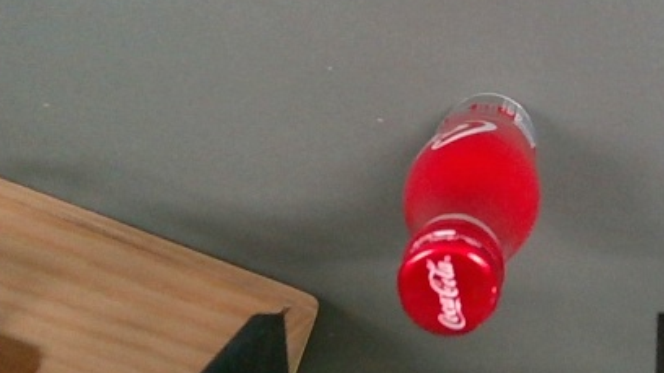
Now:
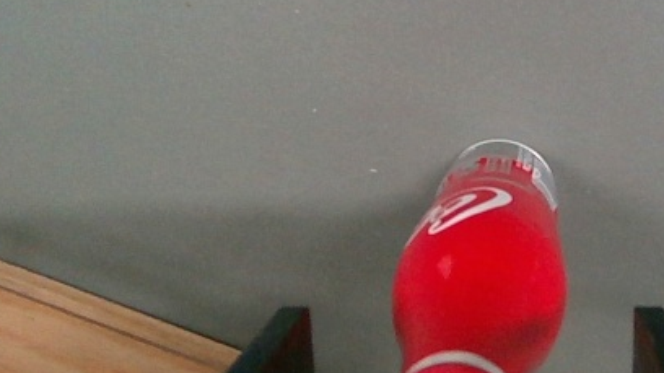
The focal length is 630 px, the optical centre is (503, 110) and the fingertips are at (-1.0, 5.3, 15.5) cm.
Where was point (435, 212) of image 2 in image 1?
[435, 137]
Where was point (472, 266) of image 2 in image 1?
[466, 172]
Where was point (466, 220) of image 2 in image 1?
[460, 139]
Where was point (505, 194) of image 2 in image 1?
[491, 124]
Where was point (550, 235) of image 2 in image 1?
[528, 159]
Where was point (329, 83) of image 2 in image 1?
[342, 45]
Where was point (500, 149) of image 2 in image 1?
[488, 99]
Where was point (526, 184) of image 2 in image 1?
[509, 122]
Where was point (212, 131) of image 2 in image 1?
[240, 85]
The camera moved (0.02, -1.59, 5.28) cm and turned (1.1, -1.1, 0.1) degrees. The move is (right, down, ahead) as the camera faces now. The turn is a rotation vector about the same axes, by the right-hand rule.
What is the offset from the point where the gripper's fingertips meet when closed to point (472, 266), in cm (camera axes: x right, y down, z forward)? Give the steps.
Match in image 1: (466, 172)
Lens distortion: small
With the camera's turn undone = (466, 172) rotated by (-1.1, 1.1, -0.1) degrees = (478, 184)
Shift in y = 184 - 266 = -82 px
Pixels from centre = 184 - 110 = 74 px
Depth = (focal length * move down - pixels from centre * move ahead) / shift = (630 * (-1.59) - 74 * 5.28) / (-82) = (-1001.7 - 390.72) / (-82) = -1392.42 / (-82) = 17.0 cm
Right of the camera = (x - centre x) * depth / focal length = (472 - 503) * 17.0 / 630 = -0.8 cm
Down from the camera = (y - centre y) * depth / focal length = (266 - 110) * 17.0 / 630 = 4.2 cm
From the fingertips = (right, down, depth) - fingertips = (-0.8, 4.2, 17.0) - (-1.0, 5.3, 15.5) = (0.2, -1.1, 1.5) cm
Between the fingers? no
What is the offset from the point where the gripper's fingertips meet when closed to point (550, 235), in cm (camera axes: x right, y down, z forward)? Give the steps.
Match in image 1: (528, 159)
Lens distortion: small
With the camera's turn undone = (528, 159) rotated by (-1.1, 1.1, -0.1) degrees = (540, 171)
Shift in y = 171 - 235 = -64 px
Pixels from centre = 171 - 110 = 61 px
Depth = (focal length * move down - pixels from centre * move ahead) / shift = (630 * (-1.59) - 61 * 5.28) / (-64) = (-1001.7 - 322.08) / (-64) = -1323.78 / (-64) = 20.7 cm
Right of the camera = (x - centre x) * depth / focal length = (550 - 503) * 20.7 / 630 = 1.5 cm
Down from the camera = (y - centre y) * depth / focal length = (235 - 110) * 20.7 / 630 = 4.1 cm
From the fingertips = (right, down, depth) - fingertips = (1.5, 4.1, 20.7) - (-1.0, 5.3, 15.5) = (2.5, -1.2, 5.2) cm
Between the fingers? no
